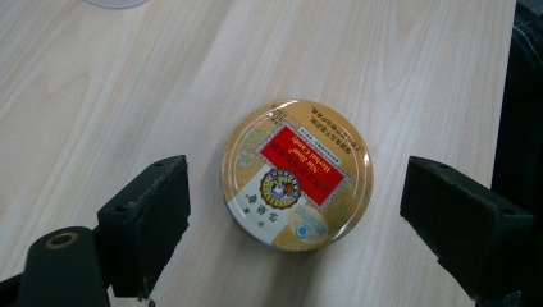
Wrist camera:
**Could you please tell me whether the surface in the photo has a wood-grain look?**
Yes, the surface has a pale wood-grain look.

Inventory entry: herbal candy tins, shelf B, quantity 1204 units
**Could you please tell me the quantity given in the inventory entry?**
1204 units

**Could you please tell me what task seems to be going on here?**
The gripper seems to be getting ready to pick up a round tin from a table.

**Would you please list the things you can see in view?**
Round gold tin, black gripper jaws, pale wood-grain table

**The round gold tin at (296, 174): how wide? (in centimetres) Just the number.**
6.9

